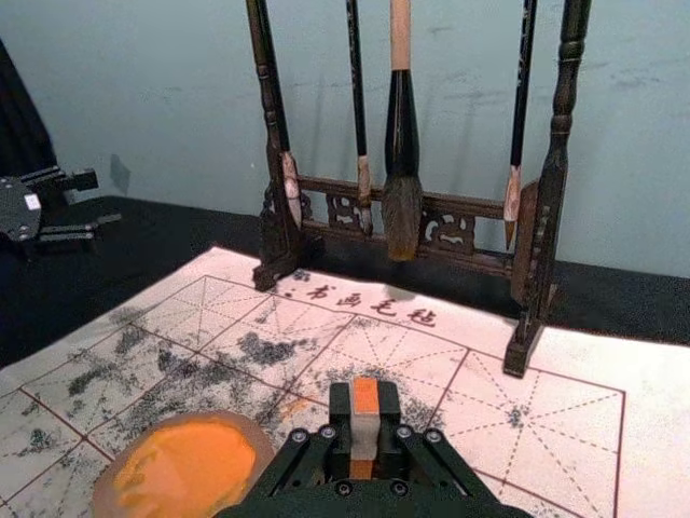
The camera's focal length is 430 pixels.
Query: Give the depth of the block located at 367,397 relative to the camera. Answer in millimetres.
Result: 148 mm
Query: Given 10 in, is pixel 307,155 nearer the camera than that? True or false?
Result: false
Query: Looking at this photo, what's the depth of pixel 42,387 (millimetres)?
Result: 336 mm
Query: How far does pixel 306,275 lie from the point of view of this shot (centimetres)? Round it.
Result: 45 cm
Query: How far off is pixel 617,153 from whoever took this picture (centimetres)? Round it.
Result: 36 cm
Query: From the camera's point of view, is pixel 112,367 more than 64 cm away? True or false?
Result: false
